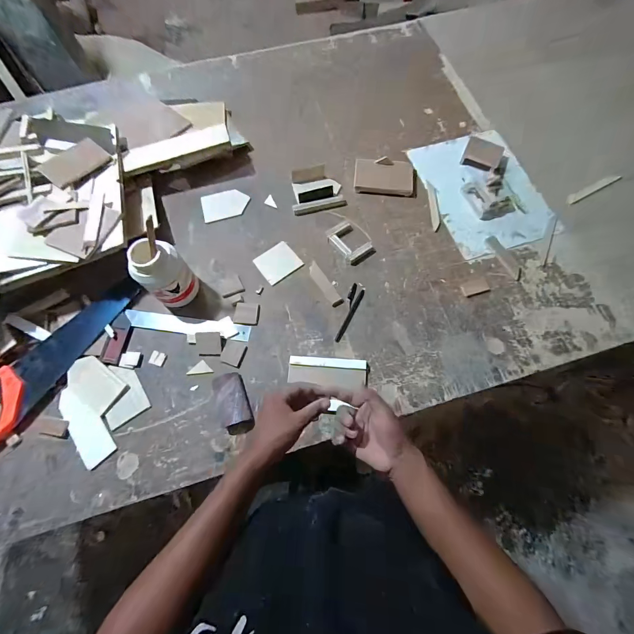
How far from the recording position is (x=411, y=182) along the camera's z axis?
2.669 ft

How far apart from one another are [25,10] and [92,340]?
4.537ft

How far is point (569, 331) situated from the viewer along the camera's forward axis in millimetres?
690

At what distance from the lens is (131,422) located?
2.098 ft

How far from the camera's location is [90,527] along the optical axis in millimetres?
1246

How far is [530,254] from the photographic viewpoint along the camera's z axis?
0.752m

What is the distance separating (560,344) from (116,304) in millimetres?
975

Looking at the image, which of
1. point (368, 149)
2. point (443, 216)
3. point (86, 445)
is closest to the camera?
point (86, 445)

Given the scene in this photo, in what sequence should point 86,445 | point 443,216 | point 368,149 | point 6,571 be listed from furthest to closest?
point 6,571
point 368,149
point 443,216
point 86,445

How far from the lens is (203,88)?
96.0 centimetres

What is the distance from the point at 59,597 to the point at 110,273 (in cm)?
129.8

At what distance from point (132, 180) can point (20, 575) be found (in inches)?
58.44

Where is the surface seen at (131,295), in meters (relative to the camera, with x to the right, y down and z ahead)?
(-0.419, -0.048, 0.724)

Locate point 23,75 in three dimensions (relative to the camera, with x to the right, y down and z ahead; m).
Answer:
(-1.219, -1.003, 1.328)

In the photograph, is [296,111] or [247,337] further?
[296,111]

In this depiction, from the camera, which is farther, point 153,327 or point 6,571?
point 6,571

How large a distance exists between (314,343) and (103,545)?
1300mm

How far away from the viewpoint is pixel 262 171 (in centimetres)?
86.1

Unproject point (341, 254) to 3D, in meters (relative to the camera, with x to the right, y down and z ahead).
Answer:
(0.057, -0.147, 0.760)

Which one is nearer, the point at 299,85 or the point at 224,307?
the point at 224,307

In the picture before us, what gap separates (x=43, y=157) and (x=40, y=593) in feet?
4.872

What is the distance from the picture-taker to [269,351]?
690 millimetres

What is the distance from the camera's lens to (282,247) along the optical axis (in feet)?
2.492
